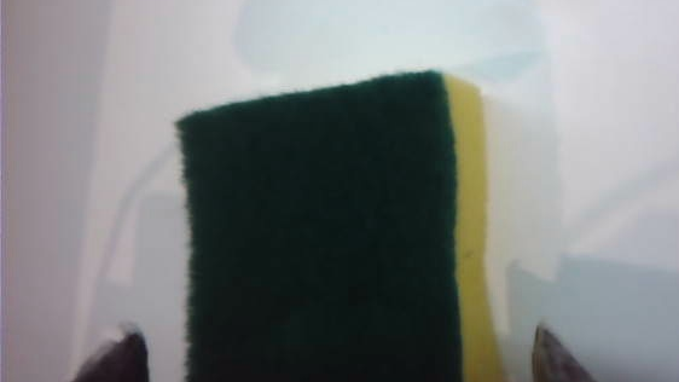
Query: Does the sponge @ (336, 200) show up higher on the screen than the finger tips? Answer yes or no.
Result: Yes.
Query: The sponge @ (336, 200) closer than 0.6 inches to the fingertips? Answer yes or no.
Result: No.
